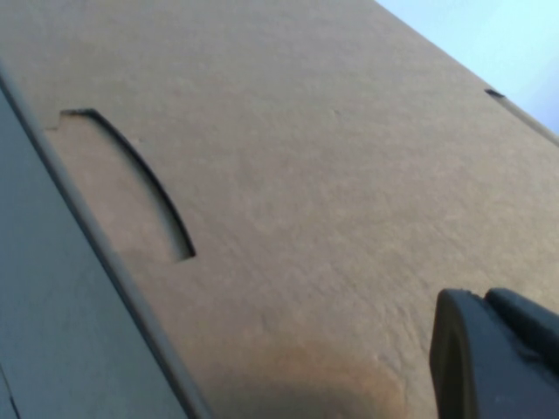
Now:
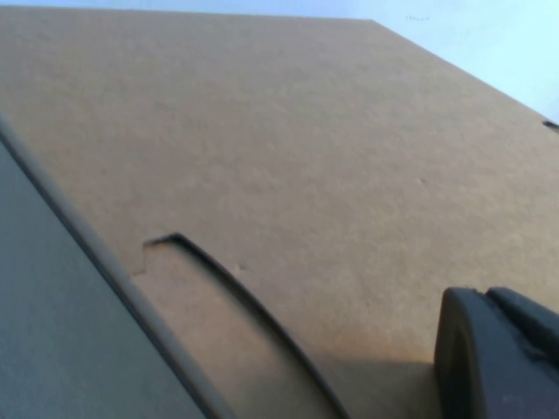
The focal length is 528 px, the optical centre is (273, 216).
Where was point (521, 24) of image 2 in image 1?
[497, 16]
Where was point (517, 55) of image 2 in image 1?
[492, 46]
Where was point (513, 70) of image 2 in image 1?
[487, 60]
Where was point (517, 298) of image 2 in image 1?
on the gripper
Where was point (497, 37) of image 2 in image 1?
[472, 28]
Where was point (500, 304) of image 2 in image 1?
on the gripper
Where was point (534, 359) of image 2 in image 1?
on the gripper
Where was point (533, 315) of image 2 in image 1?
on the gripper
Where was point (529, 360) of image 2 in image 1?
on the gripper
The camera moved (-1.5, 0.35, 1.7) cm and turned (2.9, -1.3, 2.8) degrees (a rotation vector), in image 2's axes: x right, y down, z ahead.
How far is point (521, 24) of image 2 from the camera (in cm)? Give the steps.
In image 1: (497, 16)
Lens distortion: small
With the camera's turn undone = (497, 16) rotated by (-2.9, 1.3, -2.8) degrees = (498, 33)
Disparity in x = 498 − 521 = -23 px
Pixels from centre = 498 − 273 = 225 px
Depth = (focal length × move right − pixels from centre × move ahead) / disparity = (528 × (-1.5) − 225 × 1.7) / (-23) = (-792 − 382.5) / (-23) = -1174.5 / (-23) = 51.1 cm
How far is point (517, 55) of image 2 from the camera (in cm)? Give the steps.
In image 1: (492, 46)
Lens distortion: small
With the camera's turn undone = (492, 46) rotated by (-2.9, 1.3, -2.8) degrees = (495, 63)
Disparity in x = 495 − 517 = -22 px
Pixels from centre = 495 − 273 = 222 px
Depth = (focal length × move right − pixels from centre × move ahead) / disparity = (528 × (-1.5) − 222 × 1.7) / (-22) = (-792 − 377.4) / (-22) = -1169.4 / (-22) = 53.2 cm
